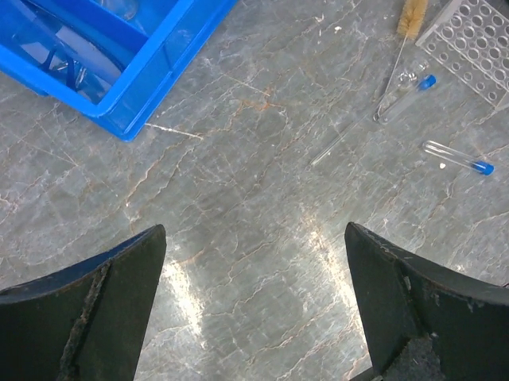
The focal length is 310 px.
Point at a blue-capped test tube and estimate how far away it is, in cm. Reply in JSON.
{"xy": [432, 147], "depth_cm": 36.0}
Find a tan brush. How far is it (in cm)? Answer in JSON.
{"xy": [414, 15], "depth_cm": 36.2}
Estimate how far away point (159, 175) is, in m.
0.32
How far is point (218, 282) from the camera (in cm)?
31.2
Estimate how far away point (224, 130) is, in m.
0.34
